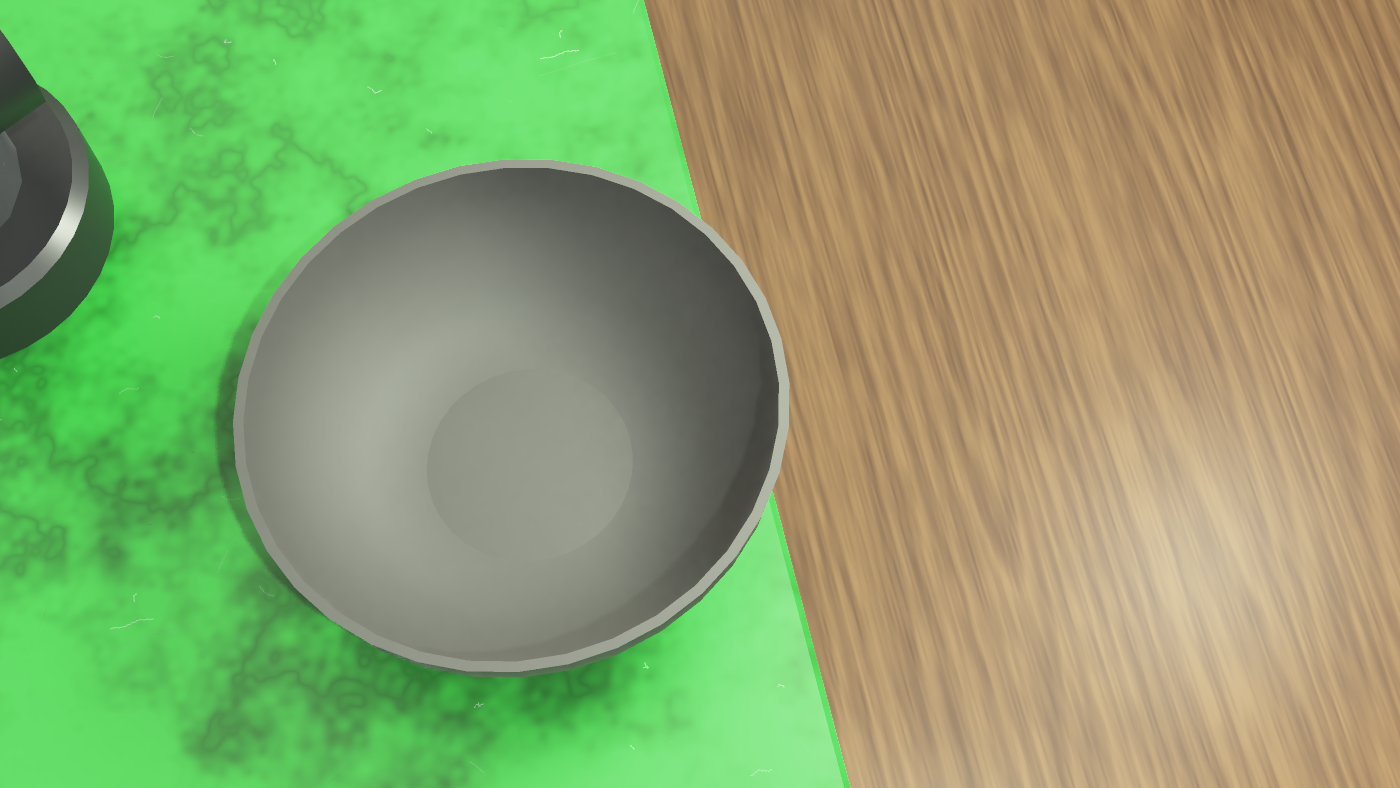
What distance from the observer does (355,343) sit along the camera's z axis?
0.643 m

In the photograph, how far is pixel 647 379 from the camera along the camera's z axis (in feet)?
2.131

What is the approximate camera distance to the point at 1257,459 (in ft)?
5.134

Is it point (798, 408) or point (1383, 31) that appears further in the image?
point (1383, 31)

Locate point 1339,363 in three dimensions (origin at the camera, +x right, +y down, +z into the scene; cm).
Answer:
(49.0, -2.3, 159.3)

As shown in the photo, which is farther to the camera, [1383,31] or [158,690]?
[1383,31]

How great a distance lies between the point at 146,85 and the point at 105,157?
30 mm

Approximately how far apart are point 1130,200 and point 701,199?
1.121ft

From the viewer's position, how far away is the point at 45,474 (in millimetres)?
651

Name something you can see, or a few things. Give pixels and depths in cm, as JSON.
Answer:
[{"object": "bowl", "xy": [512, 417], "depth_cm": 64.8}]

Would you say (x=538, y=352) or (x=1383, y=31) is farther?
(x=1383, y=31)

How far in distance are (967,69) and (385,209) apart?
3.765 ft

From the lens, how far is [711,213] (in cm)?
166.7

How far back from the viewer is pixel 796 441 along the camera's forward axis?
5.201 ft

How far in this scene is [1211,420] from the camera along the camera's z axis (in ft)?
5.180

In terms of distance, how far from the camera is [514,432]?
0.646 m

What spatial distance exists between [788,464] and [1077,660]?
0.259 m

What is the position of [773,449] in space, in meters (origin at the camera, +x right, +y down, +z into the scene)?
(0.021, 0.016, 0.589)
